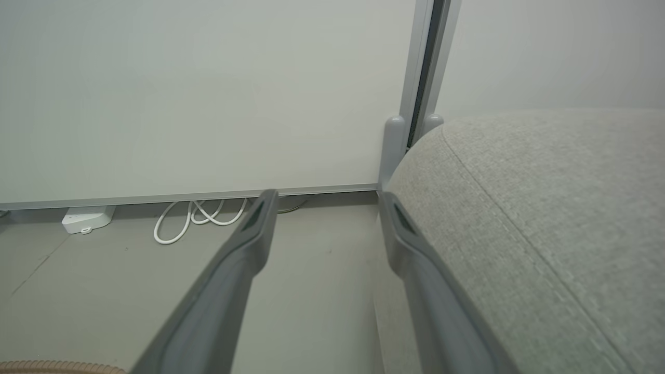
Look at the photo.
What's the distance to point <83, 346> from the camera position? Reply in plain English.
The distance from the camera to point <83, 346> comes out to 37.6cm.
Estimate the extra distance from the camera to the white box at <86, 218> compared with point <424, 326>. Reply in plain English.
The white box at <86, 218> is more remote from the camera than point <424, 326> by 50.1cm.
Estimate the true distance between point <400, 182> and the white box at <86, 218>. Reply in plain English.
Measured point to point, point <400, 182> and the white box at <86, 218> are 71.1cm apart.
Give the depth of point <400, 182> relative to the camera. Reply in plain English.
Point <400, 182> sits 24.7cm from the camera.
